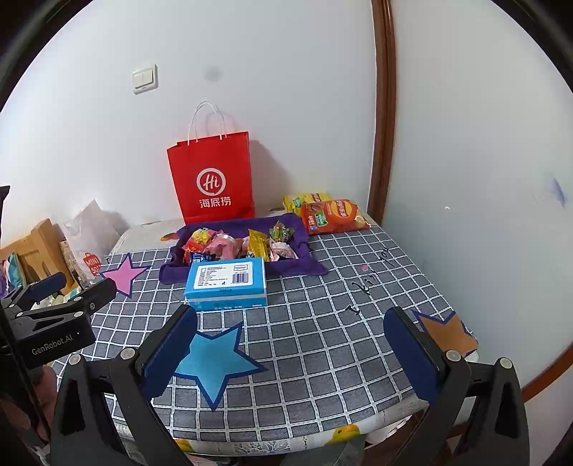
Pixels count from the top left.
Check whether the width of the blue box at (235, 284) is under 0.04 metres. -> no
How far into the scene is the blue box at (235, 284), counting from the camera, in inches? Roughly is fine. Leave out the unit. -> 15
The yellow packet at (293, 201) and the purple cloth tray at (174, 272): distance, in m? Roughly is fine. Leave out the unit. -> 0.42
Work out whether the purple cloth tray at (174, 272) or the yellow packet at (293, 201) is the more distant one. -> yellow packet
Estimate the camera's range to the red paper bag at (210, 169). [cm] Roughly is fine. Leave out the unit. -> 55
